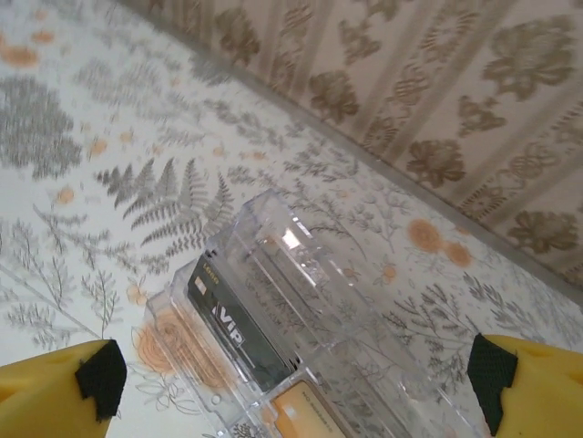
Seen from the wrist camera, the black VIP credit card is offset from the fingertips by four centimetres to the left.
